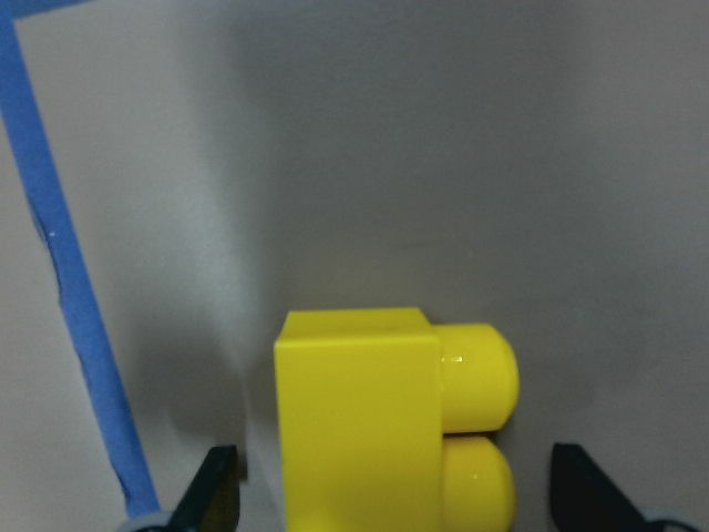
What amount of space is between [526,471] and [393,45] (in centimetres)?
12.8

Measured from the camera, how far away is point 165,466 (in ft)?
0.496

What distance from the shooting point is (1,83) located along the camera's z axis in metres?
0.134

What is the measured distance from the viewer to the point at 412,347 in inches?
4.47

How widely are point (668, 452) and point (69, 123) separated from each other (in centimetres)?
19.6

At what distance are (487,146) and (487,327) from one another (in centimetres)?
4.9

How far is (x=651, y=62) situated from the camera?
0.137 meters

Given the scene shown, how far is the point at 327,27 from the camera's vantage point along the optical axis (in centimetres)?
13.4

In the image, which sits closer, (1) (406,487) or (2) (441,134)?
(1) (406,487)

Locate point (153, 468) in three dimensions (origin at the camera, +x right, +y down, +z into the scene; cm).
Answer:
(-6.0, 5.9, 15.1)

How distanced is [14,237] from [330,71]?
97 millimetres

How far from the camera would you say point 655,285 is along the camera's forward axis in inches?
5.77

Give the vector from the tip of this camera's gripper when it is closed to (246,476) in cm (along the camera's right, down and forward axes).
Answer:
(-4.5, 0.4, -0.8)

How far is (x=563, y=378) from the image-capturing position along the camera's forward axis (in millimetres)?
150

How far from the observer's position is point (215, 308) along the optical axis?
0.475ft

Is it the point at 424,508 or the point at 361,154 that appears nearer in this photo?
the point at 424,508

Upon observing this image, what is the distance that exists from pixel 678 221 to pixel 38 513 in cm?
20.5

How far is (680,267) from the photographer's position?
146mm

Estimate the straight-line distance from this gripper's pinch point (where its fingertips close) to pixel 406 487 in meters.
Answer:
0.043

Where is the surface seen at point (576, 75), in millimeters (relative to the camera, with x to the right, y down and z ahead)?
(59, -52, 138)

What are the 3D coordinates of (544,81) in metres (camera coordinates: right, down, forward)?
(0.050, -0.050, 0.137)

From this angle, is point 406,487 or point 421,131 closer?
point 406,487

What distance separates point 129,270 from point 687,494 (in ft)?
0.587

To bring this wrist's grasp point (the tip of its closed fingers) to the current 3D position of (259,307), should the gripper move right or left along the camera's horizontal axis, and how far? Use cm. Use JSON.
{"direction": "left", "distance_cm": 4.0}
